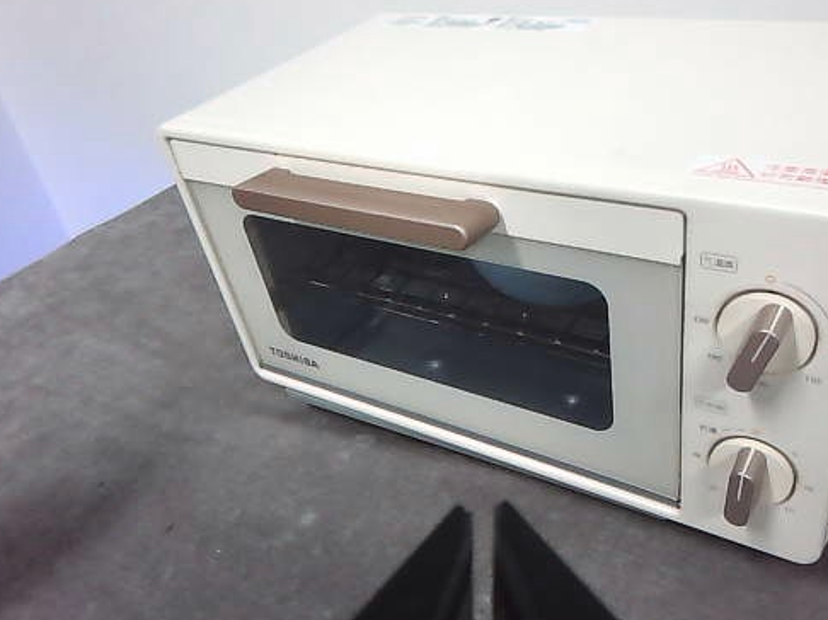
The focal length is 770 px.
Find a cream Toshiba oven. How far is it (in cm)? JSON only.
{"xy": [595, 256], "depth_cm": 31.3}
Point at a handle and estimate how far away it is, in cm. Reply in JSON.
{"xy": [372, 210], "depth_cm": 33.2}
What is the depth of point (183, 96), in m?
0.97
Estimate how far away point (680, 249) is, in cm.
28.8
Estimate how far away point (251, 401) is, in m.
0.55
